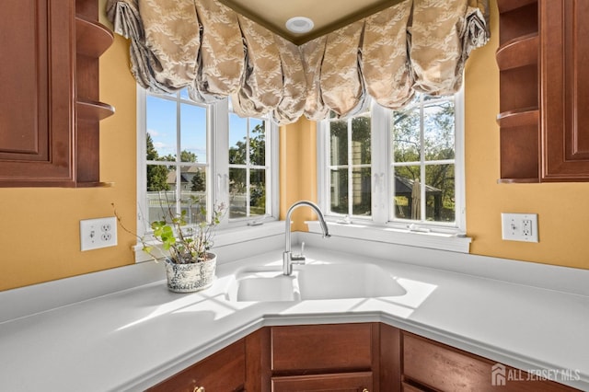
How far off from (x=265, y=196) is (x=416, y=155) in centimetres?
106

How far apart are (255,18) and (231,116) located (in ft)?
2.03

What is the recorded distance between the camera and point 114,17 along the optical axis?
1.21 m

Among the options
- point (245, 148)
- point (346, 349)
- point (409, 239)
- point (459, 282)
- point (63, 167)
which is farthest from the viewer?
point (245, 148)

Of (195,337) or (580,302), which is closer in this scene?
(195,337)

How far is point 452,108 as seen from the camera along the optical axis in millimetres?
1587

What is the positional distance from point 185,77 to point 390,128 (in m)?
1.24

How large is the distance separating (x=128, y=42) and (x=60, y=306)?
3.78 feet

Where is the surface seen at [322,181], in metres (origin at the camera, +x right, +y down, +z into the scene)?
(0.21, -0.11, 2.17)

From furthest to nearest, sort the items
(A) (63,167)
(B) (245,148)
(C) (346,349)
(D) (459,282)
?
(B) (245,148) → (D) (459,282) → (C) (346,349) → (A) (63,167)

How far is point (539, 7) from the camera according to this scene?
0.96 meters

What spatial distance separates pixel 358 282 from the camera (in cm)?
167

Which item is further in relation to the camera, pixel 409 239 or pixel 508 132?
pixel 409 239

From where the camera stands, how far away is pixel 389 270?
5.09 ft

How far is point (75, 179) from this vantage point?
0.84 meters

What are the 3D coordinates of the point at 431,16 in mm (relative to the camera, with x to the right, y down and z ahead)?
(690, -908, 1449)

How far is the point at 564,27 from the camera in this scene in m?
0.91

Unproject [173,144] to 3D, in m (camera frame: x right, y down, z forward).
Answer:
(-0.66, -0.28, 1.56)

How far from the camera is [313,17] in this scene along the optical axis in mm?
1814

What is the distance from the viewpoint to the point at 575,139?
0.90 meters

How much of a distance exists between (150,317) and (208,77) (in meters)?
1.13

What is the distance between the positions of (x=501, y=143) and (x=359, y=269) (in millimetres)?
941
